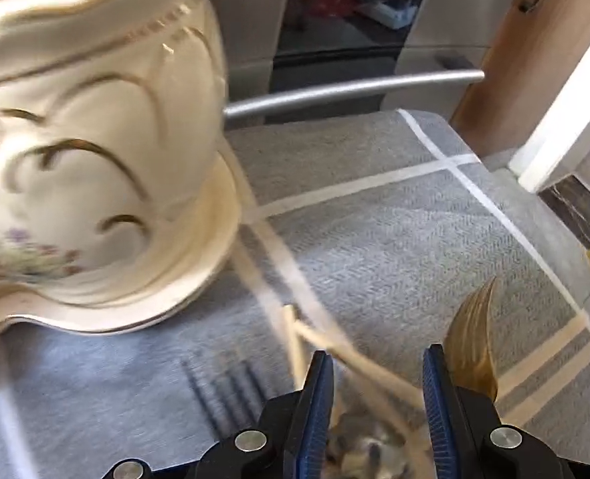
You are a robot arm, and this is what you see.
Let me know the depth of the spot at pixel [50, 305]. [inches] The camera is 4.6 in from the spot at pixel [50, 305].
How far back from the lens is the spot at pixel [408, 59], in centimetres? Approximately 51.9 cm.
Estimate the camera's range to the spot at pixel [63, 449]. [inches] About 4.3 in from the camera.
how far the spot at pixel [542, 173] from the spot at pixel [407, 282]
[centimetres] Roughly 105.3 cm.
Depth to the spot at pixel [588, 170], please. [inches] That's 47.1 in.
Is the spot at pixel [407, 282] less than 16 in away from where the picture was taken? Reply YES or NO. YES
